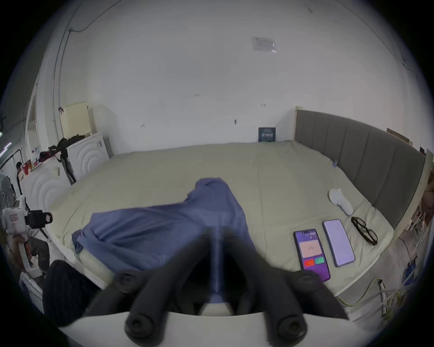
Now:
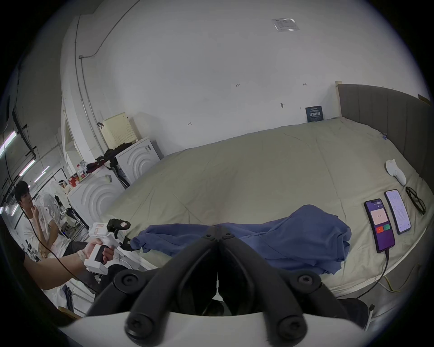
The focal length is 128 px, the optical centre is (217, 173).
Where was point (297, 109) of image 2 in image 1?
[250, 128]
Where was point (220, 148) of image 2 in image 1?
[165, 157]
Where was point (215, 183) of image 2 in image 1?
[146, 193]
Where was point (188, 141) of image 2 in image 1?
[138, 143]
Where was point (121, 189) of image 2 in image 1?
[67, 185]
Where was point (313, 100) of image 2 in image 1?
[268, 121]
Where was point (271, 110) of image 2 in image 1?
[224, 125]
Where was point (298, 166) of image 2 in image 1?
[229, 186]
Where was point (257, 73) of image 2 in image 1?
[218, 87]
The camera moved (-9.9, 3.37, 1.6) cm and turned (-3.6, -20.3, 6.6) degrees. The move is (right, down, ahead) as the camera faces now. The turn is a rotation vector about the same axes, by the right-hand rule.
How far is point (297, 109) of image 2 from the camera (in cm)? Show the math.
In image 1: (250, 128)
Lens distortion: too large to triangulate
Depth by eye ≈ 93.2 cm
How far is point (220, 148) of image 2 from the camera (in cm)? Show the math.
In image 1: (165, 157)
Lens distortion: small
Corrected for the turn = (165, 157) rotated by (3.6, 20.3, -6.6) degrees = (211, 153)
Parallax in x = 211 - 220 = -9 px, too small to triangulate
Depth by eye ≈ 100.1 cm
